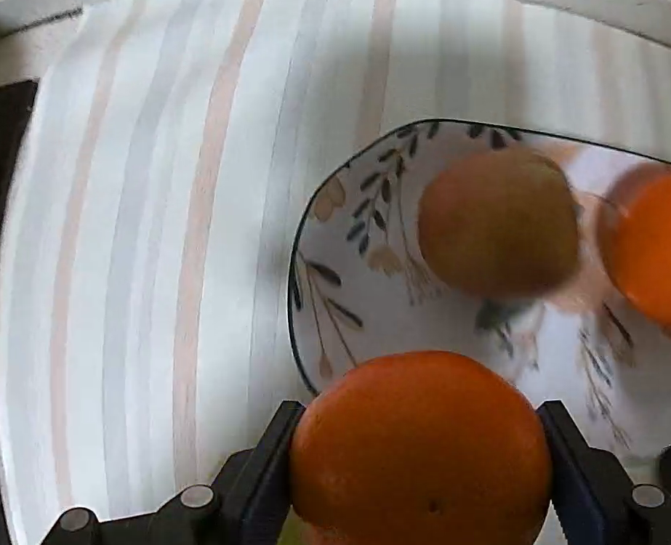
ok so pixel (74,191) and pixel (623,307), which one is further away from the camera in this shot
Answer:
pixel (74,191)
Is pixel (387,179) less than 150 millimeters away from where the picture was taken? Reply YES or NO.
Answer:
NO
Is pixel (500,47) more than 500 millimeters from where the picture was taken? Reply YES or NO.
Answer:
NO
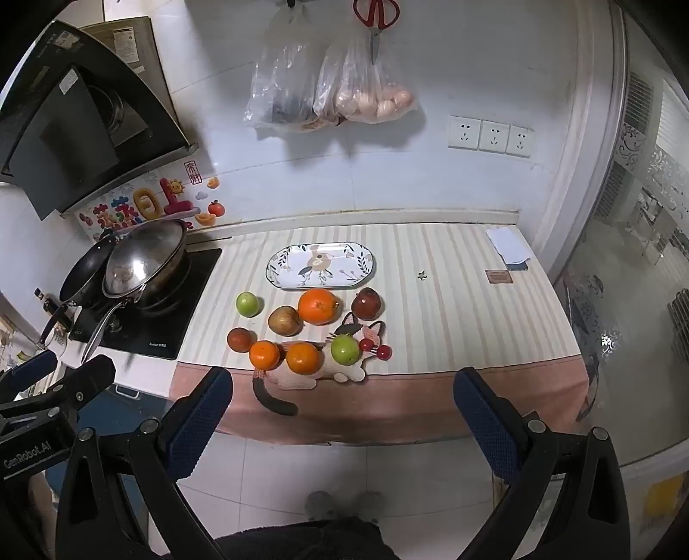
ok so pixel (239,359) and pixel (400,505), which one is further away from the camera in this shot
Answer:
pixel (400,505)
Is pixel (509,396) less than 200 millimeters away from where the picture was taken? Reply YES or NO.
Answer:
NO
Is pixel (159,248) more than 1000 millimeters from where the picture was taken? Reply YES or NO.
Answer:
NO
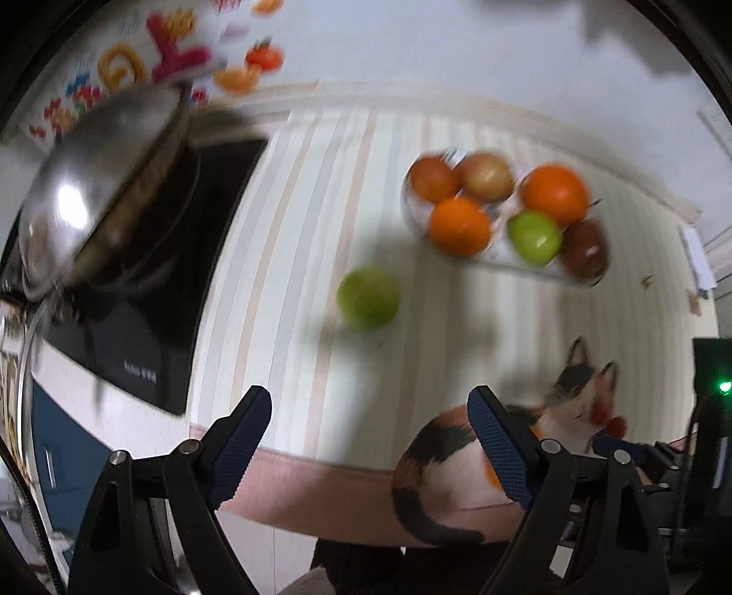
ok so pixel (404,497) and pixel (292,199), which one is further away from the camera in this shot
Answer:
pixel (292,199)
Is pixel (180,219) less than 600 millimeters away from where the picture was taken? Reply YES or NO.
Answer:
YES
Is pixel (587,319) more than 100 millimeters from where the picture was taken? Reply YES or NO.
Answer:
YES
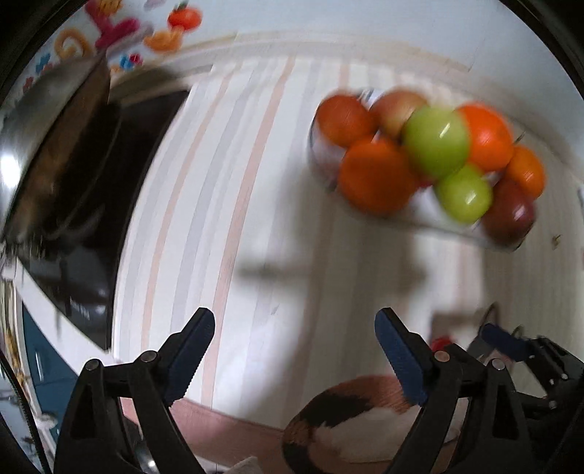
ok so pixel (387,240) and pixel (311,123), which one is further away from the camera in this shot
Answer:
pixel (311,123)
Is pixel (224,411) less than 80 millimeters away from where the picture was taken? Reply YES or NO.
Answer:
NO
Is pixel (433,222) more than 320 millimeters from where the picture was taken? Reply YES or NO.
Answer:
NO
